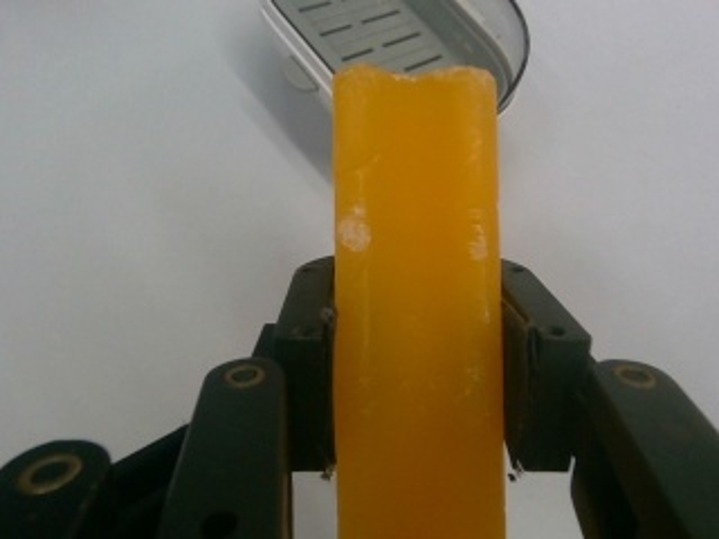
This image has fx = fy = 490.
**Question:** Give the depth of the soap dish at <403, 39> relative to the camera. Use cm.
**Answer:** 20.8 centimeters.

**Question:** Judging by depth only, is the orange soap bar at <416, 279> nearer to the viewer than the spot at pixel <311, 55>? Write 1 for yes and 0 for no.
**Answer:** 1

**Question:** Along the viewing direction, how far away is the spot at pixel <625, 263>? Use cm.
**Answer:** 23.3 centimeters.

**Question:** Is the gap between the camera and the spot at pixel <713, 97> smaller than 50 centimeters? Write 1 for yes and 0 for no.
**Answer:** 1

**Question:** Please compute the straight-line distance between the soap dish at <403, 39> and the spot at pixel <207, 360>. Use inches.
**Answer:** 6.4 inches.

